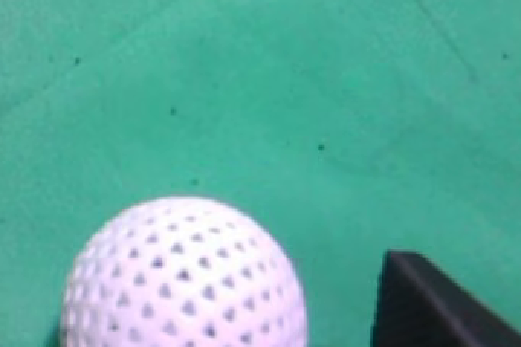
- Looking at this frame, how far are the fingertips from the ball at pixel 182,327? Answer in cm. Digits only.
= 1.9
